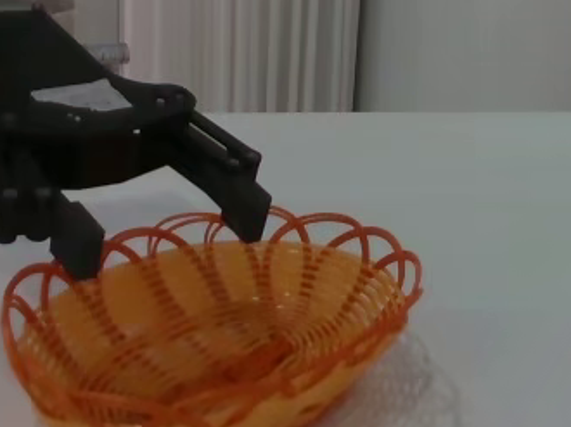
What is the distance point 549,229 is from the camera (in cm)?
61.4

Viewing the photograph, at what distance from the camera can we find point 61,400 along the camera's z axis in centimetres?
35.2

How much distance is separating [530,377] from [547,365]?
1.5 centimetres

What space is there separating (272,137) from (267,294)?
313mm

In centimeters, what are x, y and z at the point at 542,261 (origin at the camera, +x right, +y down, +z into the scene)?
(14.0, 2.7, 56.5)

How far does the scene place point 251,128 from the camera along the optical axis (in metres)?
0.772

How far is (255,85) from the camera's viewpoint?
6.577 ft

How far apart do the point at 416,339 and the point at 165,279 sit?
116 millimetres

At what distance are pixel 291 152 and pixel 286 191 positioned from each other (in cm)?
7.8

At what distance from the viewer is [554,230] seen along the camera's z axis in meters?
0.611

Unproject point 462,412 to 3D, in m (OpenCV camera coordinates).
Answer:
(0.071, 0.080, 0.418)

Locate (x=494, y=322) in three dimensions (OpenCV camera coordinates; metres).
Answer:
(0.099, 0.052, 0.494)

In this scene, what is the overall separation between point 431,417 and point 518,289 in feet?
0.452

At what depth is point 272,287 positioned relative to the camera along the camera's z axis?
45.7 centimetres

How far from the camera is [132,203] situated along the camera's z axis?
0.618 meters

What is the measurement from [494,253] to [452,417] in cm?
17.5

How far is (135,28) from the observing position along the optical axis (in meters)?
1.914

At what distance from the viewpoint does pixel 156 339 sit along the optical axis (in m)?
0.429
